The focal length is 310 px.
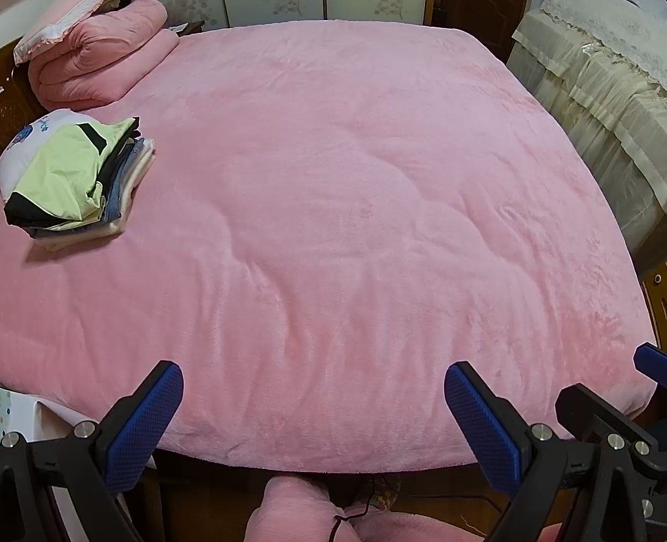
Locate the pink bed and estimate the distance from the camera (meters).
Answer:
(337,217), 0.556 meters

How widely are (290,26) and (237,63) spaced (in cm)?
53.7

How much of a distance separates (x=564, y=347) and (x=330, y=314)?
0.427m

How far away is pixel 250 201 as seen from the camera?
57.7 cm

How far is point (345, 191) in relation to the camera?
23.07 inches

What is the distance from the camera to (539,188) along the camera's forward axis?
0.618m

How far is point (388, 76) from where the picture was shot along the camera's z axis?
879mm

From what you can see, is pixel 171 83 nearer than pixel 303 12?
Yes

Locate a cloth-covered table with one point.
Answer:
(625, 100)

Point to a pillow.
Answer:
(74, 7)

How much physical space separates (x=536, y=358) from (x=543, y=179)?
47.2cm

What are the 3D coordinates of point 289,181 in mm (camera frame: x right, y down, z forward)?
(-86, -178, 599)

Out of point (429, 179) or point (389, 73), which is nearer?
point (429, 179)

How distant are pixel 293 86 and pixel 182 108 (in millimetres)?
353

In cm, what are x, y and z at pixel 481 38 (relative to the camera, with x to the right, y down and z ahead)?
(139.8, -211.1, 201.7)

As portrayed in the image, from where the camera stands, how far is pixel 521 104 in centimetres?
84.8

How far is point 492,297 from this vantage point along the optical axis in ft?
1.581

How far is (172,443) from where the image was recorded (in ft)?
1.242

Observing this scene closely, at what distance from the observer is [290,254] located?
20.42 inches

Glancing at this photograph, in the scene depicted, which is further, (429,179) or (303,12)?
(303,12)
